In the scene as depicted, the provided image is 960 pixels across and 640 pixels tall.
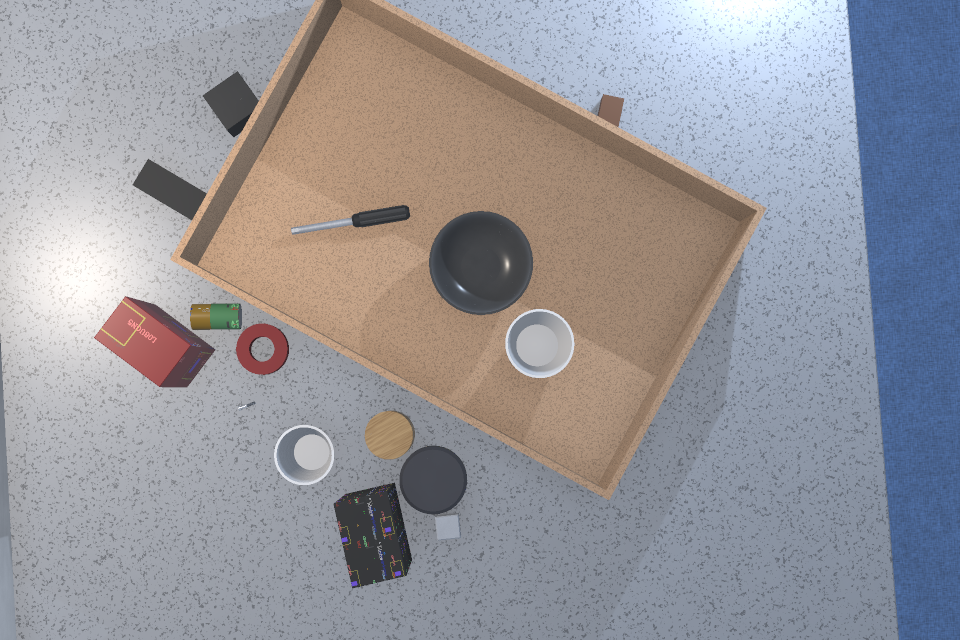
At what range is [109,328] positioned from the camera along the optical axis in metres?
1.74

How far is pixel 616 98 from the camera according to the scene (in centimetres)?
189.1

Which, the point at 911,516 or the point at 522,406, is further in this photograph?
the point at 911,516

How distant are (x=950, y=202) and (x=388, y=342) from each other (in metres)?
1.33

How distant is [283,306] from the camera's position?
1907 mm

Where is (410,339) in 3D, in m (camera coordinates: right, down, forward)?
(-0.089, 0.025, 1.906)

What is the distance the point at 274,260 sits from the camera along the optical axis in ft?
6.26

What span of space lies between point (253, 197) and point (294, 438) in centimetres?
31.4

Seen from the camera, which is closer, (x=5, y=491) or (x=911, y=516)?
(x=5, y=491)

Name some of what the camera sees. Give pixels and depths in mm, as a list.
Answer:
- cube (448, 526): 1868 mm
- block (611, 109): 1890 mm

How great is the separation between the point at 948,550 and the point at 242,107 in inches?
62.88

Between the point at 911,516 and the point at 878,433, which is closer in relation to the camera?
the point at 878,433

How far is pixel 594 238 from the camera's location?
191.4 centimetres

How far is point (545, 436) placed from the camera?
190.1cm

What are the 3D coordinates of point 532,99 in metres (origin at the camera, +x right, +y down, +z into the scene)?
(0.066, -0.276, 1.864)

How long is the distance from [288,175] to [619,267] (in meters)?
0.44

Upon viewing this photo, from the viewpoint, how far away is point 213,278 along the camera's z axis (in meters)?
1.79

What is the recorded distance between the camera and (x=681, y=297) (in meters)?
1.91
